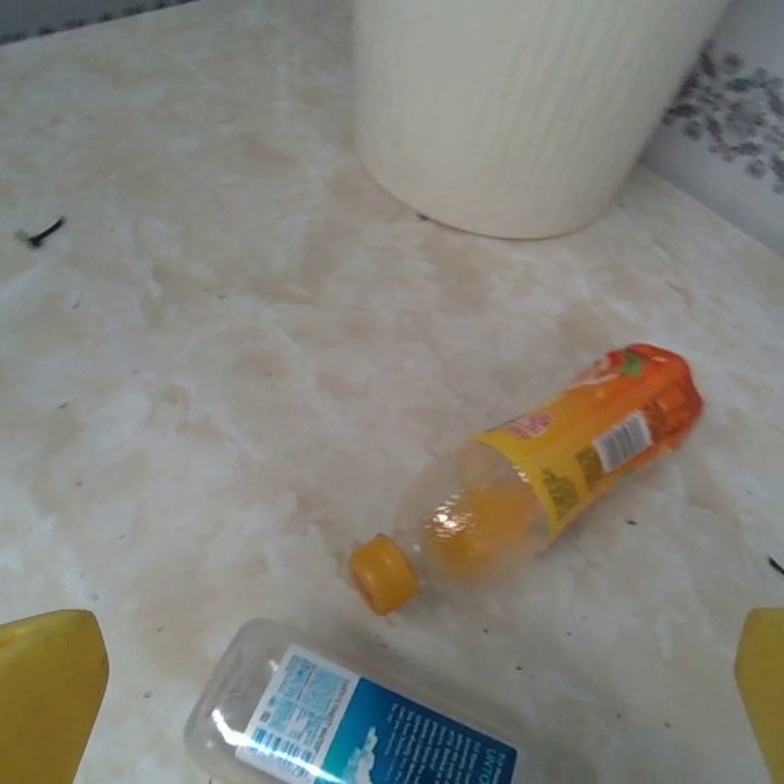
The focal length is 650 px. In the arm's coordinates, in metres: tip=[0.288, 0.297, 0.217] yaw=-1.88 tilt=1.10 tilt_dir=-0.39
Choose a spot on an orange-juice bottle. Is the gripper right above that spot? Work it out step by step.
Orange-juice bottle: pixel (492, 502)
Spot straight below the gripper: (351, 774)
Gap right in the image ≈ 0.056 m
Gap up in the image ≈ 0.106 m
Image right, in the arm's axes = (cos(yaw), sin(yaw)) = (cos(-1.88), sin(-1.88)) = (-0.304, -0.953)
Image up, in the arm's axes = (-sin(yaw), cos(yaw)) = (0.953, -0.304)
Move = gap right * image right + gap up * image up = 0.056 * (-0.304, -0.953) + 0.106 * (0.953, -0.304) = (0.084, -0.086) m
Goal = tip + move = (0.288, 0.297) + (0.084, -0.086) = (0.372, 0.211) m
Length of the move = sqrt(0.084^2 + (-0.086)^2) = 0.120 m
Lined up (within 0.02 m)? 0.120 >= 0.02, so no
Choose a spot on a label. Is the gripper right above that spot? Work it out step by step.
Label: pixel (634, 404)
Spot straight below the gripper: (351, 774)
Gap right in the image ≈ 0.130 m
Gap up in the image ≈ 0.161 m
Image right, in the arm's axes = (cos(yaw), sin(yaw)) = (cos(-1.88), sin(-1.88)) = (-0.304, -0.953)
Image up, in the arm's axes = (-sin(yaw), cos(yaw)) = (0.953, -0.304)
Move = gap right * image right + gap up * image up = 0.130 * (-0.304, -0.953) + 0.161 * (0.953, -0.304) = (0.114, -0.173) m
Goal = tip + move = (0.288, 0.297) + (0.114, -0.173) = (0.402, 0.124) m
Length of the move = sqrt(0.114^2 + (-0.173)^2) = 0.207 m
Lined up (within 0.02 m)? 0.207 >= 0.02, so no
